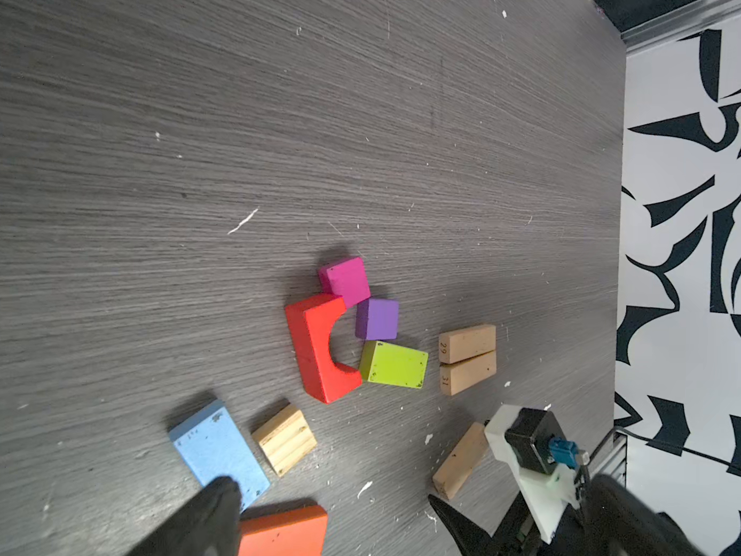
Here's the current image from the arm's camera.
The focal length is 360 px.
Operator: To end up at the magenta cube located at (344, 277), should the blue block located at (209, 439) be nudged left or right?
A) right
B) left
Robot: A)
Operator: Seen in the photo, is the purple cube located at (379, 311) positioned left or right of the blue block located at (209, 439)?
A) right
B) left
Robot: A)
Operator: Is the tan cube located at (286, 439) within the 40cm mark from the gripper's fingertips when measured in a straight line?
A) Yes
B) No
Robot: A)
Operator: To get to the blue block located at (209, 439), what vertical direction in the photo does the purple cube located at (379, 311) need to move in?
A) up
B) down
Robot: B)
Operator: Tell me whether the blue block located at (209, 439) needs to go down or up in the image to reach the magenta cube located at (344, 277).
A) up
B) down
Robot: A)
